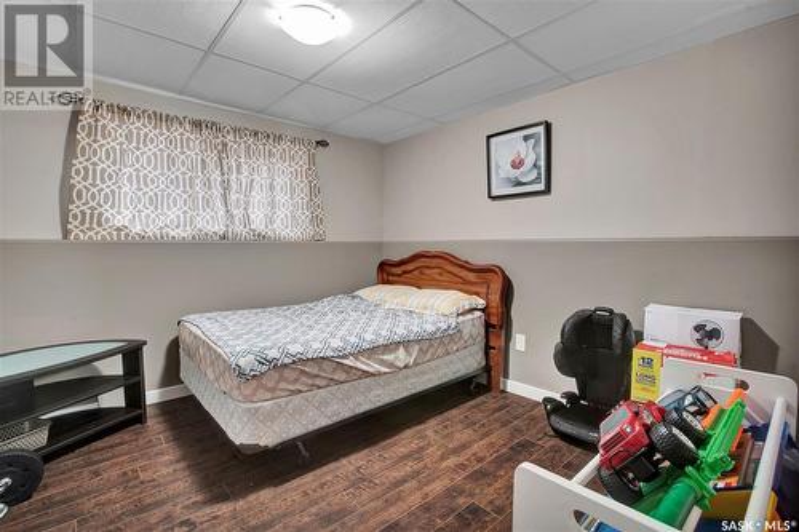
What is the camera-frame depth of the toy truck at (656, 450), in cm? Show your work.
Edges: (599, 436), (707, 436)
Real size across the view ~ 26.6 cm
Size in pixels = 707 - 599 = 108 px
Focal length ~ 370 px
Distance from the camera = focal length * real size / size in pixels = 370 * 26.6 / 108 = 91.1 cm
